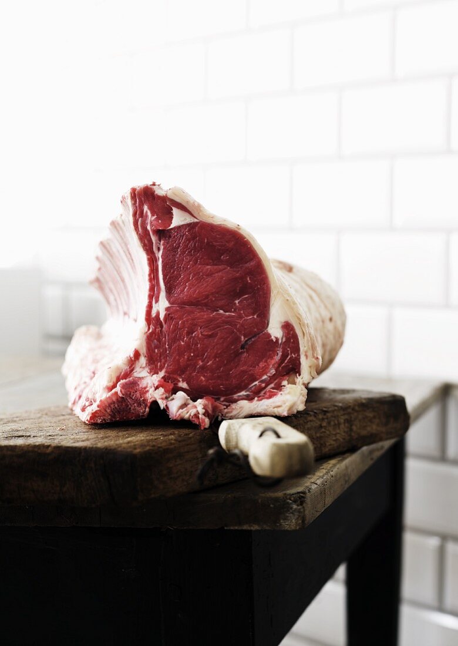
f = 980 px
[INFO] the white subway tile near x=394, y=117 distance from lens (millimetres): 1525
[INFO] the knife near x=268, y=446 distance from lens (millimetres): 800
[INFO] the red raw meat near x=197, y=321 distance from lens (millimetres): 996
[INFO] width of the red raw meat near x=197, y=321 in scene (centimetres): 27
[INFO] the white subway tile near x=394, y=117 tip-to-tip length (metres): 0.16
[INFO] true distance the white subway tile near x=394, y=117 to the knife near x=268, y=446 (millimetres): 867
